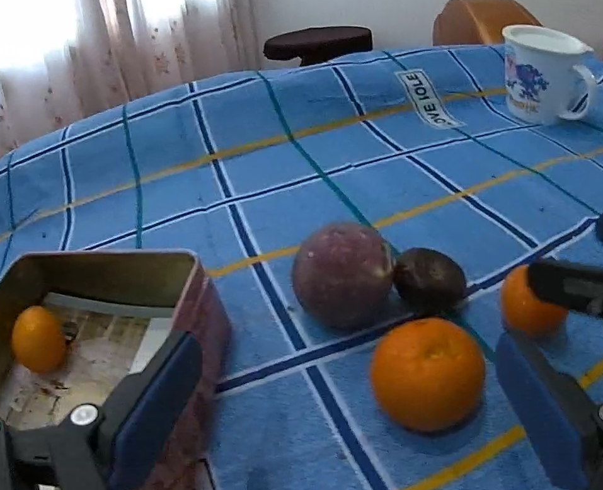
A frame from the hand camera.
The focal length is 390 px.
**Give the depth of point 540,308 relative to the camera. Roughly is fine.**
6 in

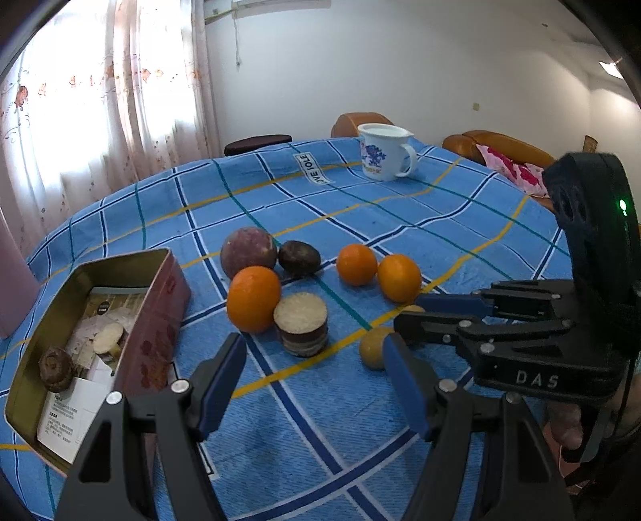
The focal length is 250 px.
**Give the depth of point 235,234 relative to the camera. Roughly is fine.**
8 in

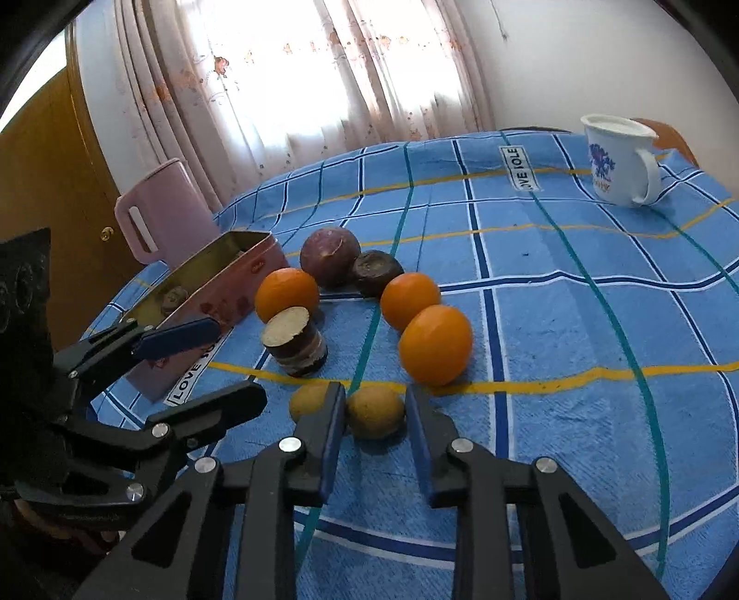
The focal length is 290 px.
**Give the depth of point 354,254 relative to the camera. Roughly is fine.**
8 in

